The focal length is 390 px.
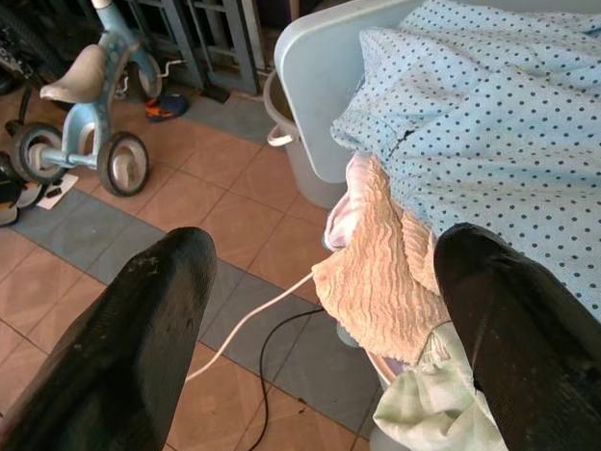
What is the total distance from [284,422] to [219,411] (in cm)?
13.4

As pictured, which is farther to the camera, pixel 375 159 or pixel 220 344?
pixel 220 344

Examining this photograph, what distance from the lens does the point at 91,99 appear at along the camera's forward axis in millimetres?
1009

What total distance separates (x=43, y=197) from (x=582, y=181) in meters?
1.25

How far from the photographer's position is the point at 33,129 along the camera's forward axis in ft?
3.43

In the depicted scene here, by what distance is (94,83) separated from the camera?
1.01 m

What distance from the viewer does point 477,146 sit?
23.1 cm

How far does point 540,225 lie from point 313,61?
0.25m

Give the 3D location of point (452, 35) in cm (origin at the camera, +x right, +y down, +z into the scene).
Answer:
(11.2, -14.1, 28.5)

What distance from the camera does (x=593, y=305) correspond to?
0.19 metres

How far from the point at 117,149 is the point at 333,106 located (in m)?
0.78

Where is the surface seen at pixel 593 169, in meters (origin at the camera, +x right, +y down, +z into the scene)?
(0.161, -0.031, 0.210)

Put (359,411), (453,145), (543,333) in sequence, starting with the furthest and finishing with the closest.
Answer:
(359,411), (453,145), (543,333)

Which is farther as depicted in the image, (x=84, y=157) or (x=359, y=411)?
(x=84, y=157)

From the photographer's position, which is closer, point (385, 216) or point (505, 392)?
point (505, 392)

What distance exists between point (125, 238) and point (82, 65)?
0.47 metres

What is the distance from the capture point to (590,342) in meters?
0.06

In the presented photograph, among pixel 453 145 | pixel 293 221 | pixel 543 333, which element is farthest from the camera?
pixel 293 221

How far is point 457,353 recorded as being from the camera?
18.4 centimetres

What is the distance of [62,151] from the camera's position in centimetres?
105.7

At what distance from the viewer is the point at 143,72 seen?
46.58 inches

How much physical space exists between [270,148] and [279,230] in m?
0.28

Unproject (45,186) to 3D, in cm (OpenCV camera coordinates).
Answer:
(-73.1, -11.2, 111.1)
